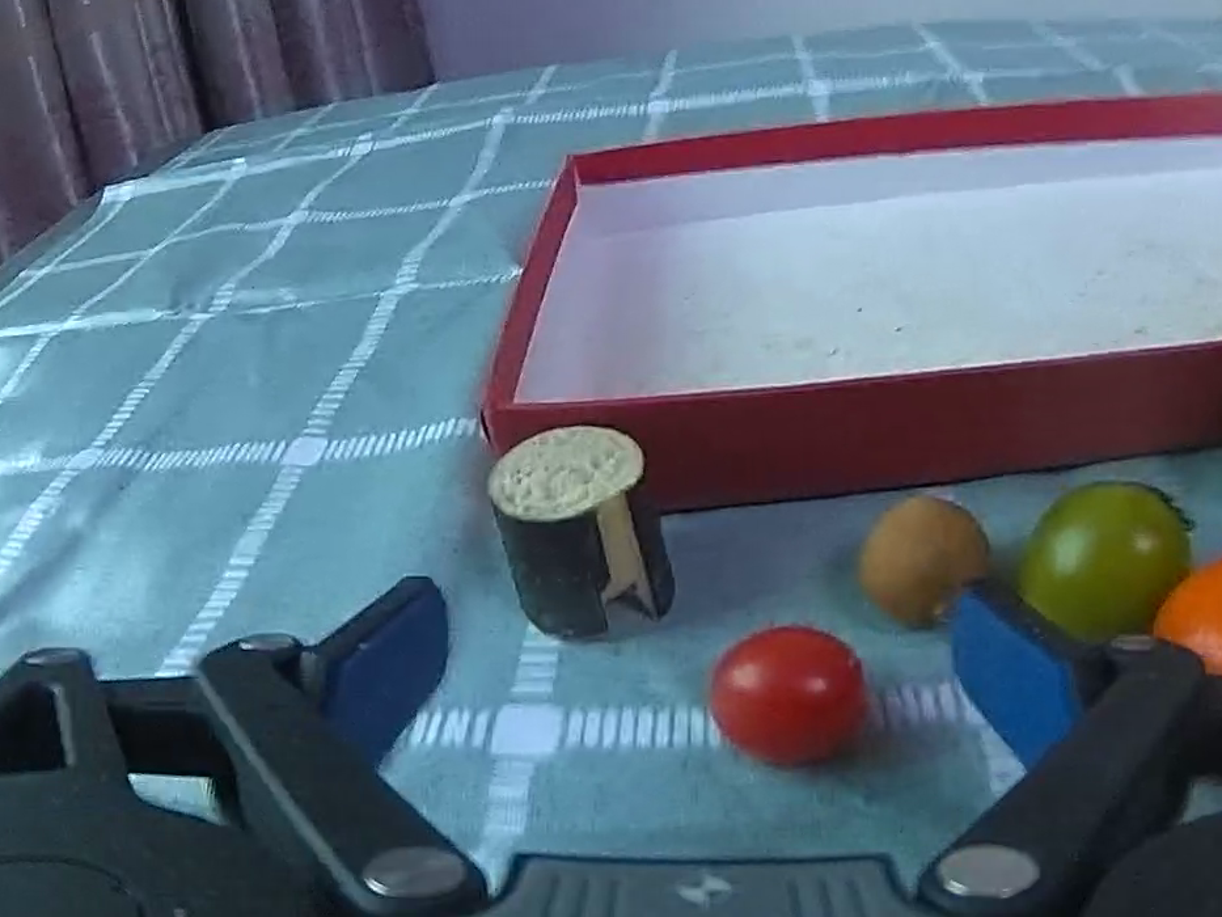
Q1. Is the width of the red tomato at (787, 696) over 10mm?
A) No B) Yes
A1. B

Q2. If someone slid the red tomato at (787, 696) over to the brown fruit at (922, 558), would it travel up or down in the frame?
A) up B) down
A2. A

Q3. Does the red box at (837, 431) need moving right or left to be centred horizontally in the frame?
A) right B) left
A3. B

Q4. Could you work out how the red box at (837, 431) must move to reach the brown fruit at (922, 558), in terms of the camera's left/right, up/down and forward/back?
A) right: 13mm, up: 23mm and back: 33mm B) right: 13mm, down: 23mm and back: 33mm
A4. B

